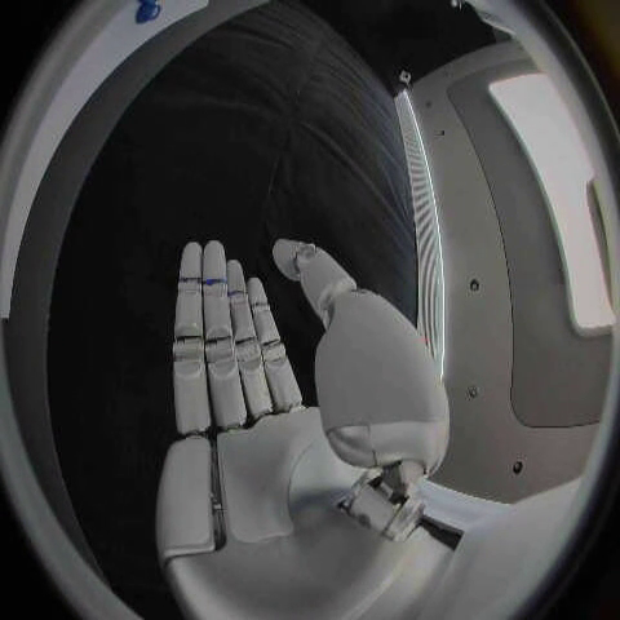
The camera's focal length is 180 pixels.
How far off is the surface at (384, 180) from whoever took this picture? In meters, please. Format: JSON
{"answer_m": 1.117}
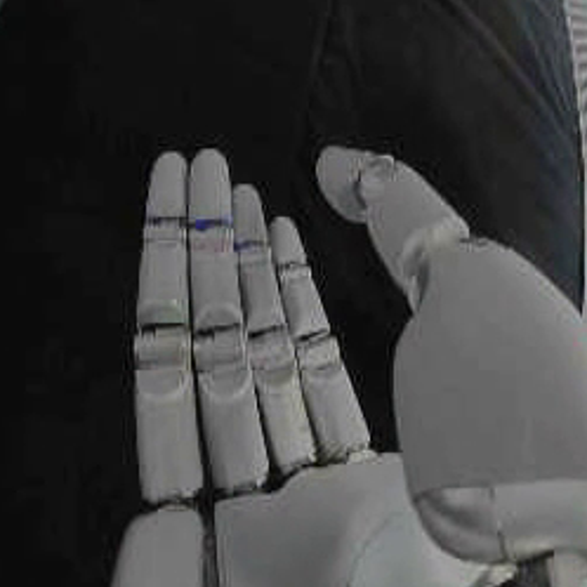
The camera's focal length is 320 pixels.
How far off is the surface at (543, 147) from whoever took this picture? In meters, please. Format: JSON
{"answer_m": 0.909}
